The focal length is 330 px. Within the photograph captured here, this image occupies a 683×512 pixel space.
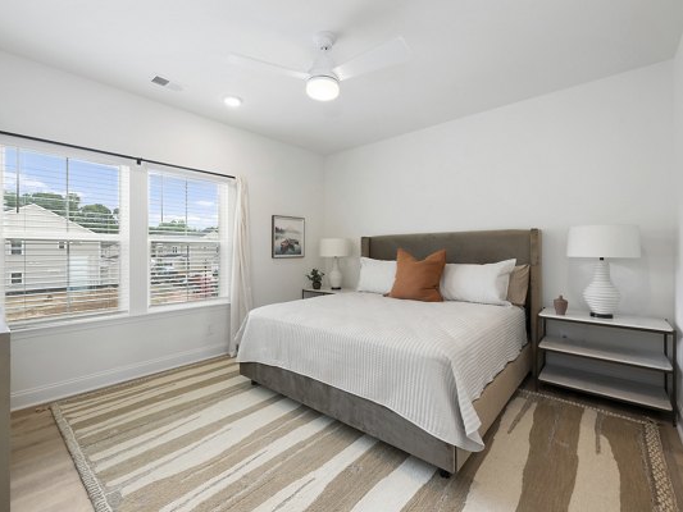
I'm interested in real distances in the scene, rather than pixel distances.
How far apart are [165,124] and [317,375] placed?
2896 millimetres

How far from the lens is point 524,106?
3273 mm

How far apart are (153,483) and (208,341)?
6.66 ft

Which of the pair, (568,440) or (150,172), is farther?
(150,172)

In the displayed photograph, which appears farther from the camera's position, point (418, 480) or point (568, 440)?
point (568, 440)

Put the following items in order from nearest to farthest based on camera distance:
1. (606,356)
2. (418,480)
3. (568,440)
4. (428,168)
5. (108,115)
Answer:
(418,480)
(568,440)
(606,356)
(108,115)
(428,168)

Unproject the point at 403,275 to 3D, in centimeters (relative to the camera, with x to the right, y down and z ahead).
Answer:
(64, 21, 342)

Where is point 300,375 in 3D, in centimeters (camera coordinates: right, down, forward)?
(-31, 89, 243)

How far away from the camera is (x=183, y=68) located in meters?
2.66

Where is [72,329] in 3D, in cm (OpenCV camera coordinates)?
(-228, 62, 274)

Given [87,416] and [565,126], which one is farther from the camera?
[565,126]

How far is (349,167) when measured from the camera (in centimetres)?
477

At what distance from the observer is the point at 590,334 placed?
293 centimetres

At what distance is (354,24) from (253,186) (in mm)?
2375

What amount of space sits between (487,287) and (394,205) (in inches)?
67.6

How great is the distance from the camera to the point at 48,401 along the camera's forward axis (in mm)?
2602

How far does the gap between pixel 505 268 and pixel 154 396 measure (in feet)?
10.9

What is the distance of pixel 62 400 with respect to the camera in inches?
104

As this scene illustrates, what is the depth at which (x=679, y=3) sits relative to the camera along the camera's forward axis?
197cm

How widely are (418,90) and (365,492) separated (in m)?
3.13

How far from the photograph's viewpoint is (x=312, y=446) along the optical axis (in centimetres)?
204

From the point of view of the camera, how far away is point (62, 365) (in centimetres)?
268

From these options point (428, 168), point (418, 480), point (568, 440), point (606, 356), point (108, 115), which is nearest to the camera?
point (418, 480)
